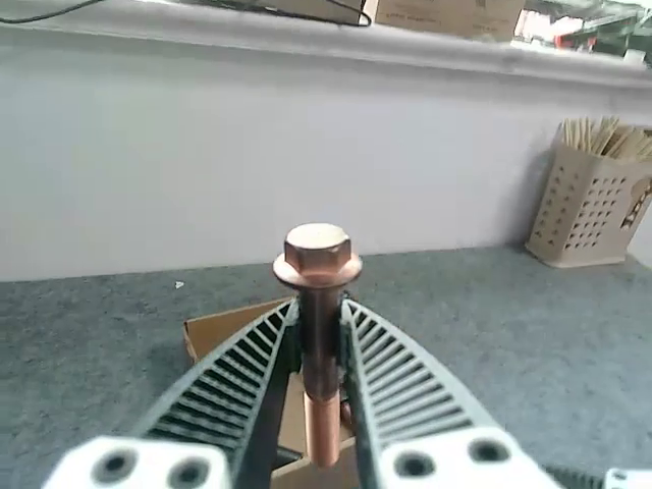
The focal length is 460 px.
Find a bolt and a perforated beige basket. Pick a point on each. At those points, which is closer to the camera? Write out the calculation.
Bolt: pixel (318, 306), depth ≈ 11.8 cm
Perforated beige basket: pixel (596, 209), depth ≈ 61.5 cm
Comparison: 11.8 < 61.5
Answer: bolt
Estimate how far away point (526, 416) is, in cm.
39.6
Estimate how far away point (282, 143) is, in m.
0.495
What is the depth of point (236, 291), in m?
0.497
